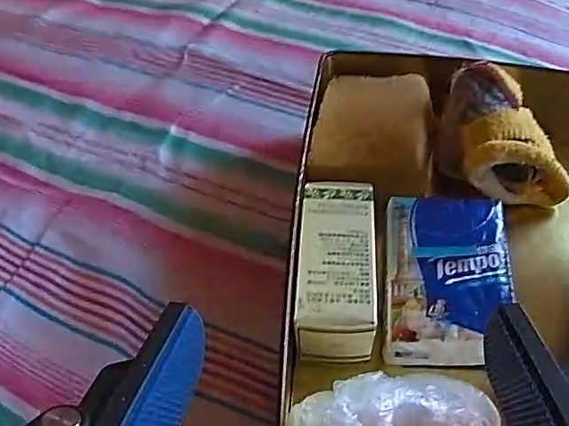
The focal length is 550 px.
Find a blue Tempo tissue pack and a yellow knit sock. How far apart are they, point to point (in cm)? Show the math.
Blue Tempo tissue pack: at (449, 279), depth ≈ 21.2 cm
Yellow knit sock: at (503, 136), depth ≈ 24.9 cm
Difference in the image plane ≈ 6.7 cm
Depth difference = 24.9 − 21.2 = 3.7 cm
Straight-line distance = √(difference in the image plane² + depth difference²) = √(6.7² + 3.7²) = 7.7 cm
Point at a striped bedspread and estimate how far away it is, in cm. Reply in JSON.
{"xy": [16, 113], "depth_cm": 30.3}
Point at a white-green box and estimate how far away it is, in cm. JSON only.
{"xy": [338, 270], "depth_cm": 20.8}
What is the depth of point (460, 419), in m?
0.164
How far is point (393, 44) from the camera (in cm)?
39.0
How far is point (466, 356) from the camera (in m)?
0.202
